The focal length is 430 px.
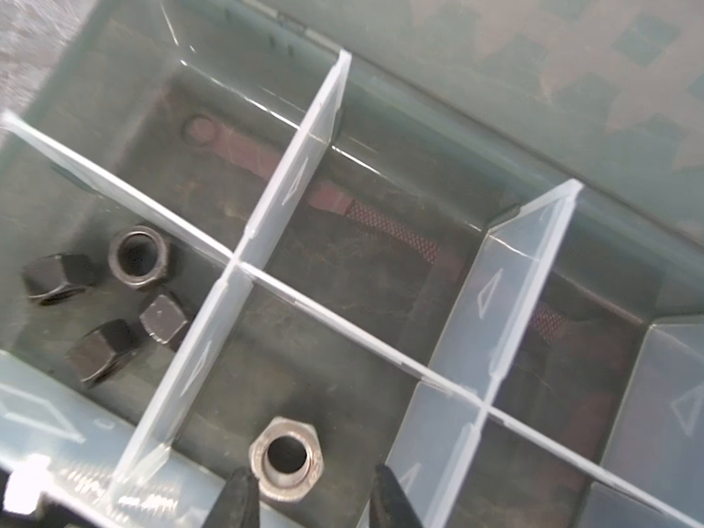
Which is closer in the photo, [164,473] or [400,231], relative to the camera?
[164,473]

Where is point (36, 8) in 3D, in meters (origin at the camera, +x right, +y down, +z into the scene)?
(-0.134, -0.102, 0.168)

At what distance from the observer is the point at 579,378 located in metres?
0.17

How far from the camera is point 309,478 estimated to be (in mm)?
145

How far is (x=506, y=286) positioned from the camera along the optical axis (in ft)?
0.43

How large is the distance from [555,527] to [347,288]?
112mm

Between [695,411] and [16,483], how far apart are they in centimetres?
21.0

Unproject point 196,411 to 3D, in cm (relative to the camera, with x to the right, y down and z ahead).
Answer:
(-5.7, 5.0, 15.2)

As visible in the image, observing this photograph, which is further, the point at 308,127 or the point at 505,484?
the point at 505,484

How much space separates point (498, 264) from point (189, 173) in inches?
4.69

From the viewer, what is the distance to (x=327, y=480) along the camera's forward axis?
157 millimetres

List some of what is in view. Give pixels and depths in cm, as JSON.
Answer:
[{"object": "single silver nut", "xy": [285, 461], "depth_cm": 15.3}]

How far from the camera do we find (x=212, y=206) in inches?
6.49

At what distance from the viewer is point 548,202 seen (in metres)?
0.13

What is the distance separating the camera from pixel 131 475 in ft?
0.34

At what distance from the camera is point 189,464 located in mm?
147

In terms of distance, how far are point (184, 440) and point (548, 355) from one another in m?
0.14

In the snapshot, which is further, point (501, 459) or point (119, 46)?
point (501, 459)
